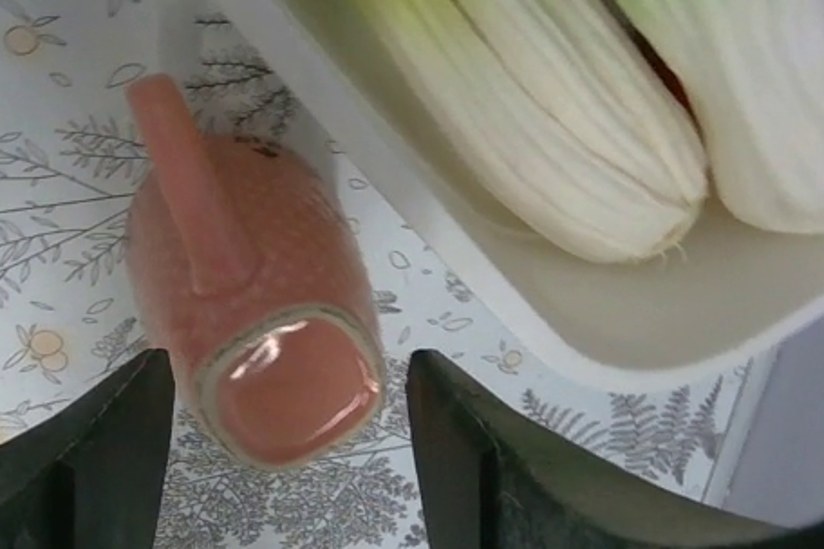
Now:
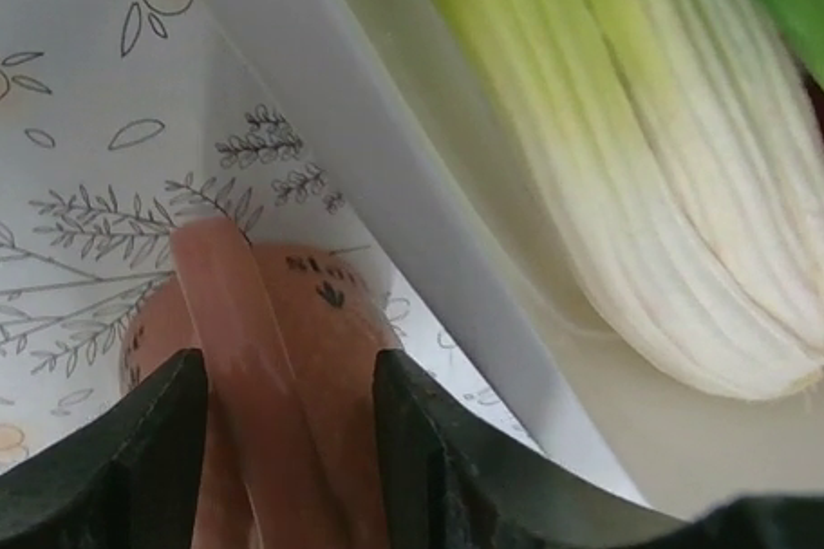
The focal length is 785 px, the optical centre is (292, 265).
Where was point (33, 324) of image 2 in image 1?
[64, 235]
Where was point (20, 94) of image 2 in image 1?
[45, 47]
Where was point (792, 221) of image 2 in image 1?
[604, 83]
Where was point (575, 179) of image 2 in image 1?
[425, 61]
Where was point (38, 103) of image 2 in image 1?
[58, 53]
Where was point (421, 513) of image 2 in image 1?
on the gripper
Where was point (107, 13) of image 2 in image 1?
out of view
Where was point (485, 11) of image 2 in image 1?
out of view
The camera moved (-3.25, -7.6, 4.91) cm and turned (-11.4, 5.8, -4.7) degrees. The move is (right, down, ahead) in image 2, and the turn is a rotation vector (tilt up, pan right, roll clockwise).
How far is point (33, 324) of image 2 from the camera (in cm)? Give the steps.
Same point in image 1: (64, 235)
Lens distortion: small
With the camera's turn undone = (64, 235) rotated by (11.4, -5.8, 4.7) degrees = (-24, 48)
Disparity in y = 48 − 324 = -276 px
Pixels from centre = 48 − 265 = -217 px
Depth = (focal length × move down − pixels from centre × move ahead) / disparity = (785 × (-7.6) − (-217) × 4.91) / (-276) = (-5966 − (-1065.47)) / (-276) = -4900.53 / (-276) = 17.8 cm
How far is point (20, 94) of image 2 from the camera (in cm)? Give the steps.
Same point in image 1: (45, 47)
Lens distortion: small
With the camera's turn undone = (45, 47) rotated by (11.4, -5.8, 4.7) degrees = (-43, -173)
Disparity in y = -173 − 94 = -267 px
Pixels from centre = -173 − 265 = -438 px
Depth = (focal length × move down − pixels from centre × move ahead) / disparity = (785 × (-7.6) − (-438) × 4.91) / (-267) = (-5966 − (-2150.58)) / (-267) = -3815.42 / (-267) = 14.3 cm
